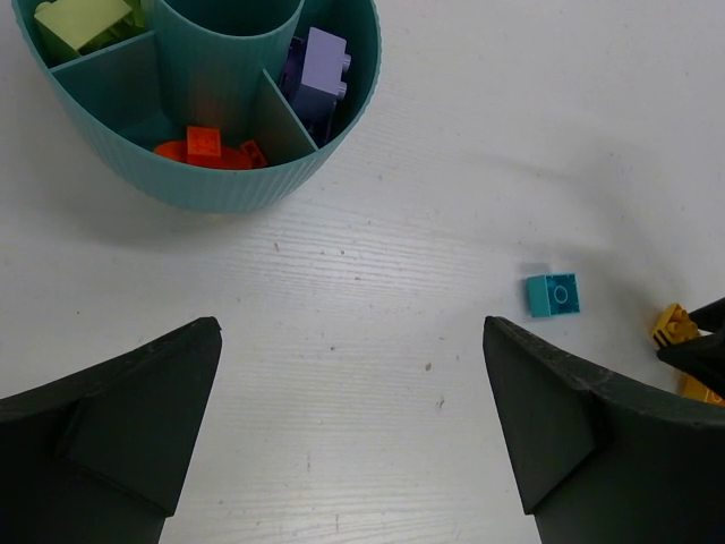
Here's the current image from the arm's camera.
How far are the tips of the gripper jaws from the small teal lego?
About 23.5 centimetres.
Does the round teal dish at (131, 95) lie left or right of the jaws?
Left, no doubt.
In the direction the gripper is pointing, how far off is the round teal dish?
About 11.6 centimetres.
